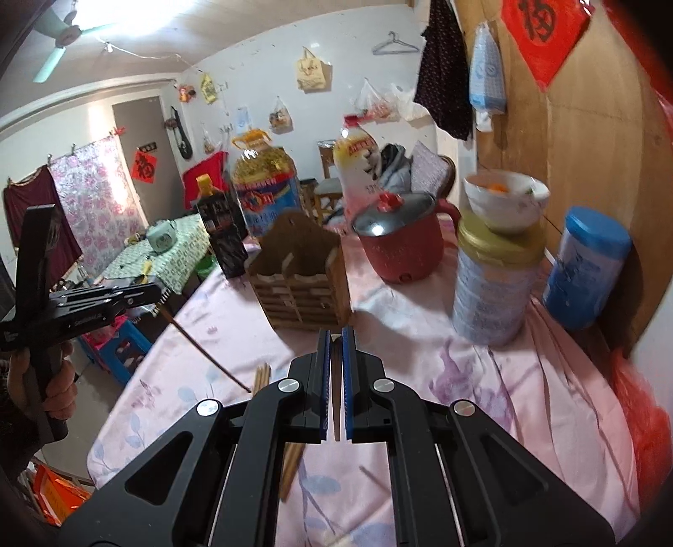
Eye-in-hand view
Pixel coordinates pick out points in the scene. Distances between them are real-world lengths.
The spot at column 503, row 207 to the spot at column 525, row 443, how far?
Just about 27.8 centimeters.

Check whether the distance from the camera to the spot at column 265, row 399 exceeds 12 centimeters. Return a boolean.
false

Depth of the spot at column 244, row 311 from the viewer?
That's 51.4 centimeters.

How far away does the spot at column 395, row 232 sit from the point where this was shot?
Roughly 40.9 centimeters.

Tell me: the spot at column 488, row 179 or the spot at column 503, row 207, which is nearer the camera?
That would be the spot at column 503, row 207.

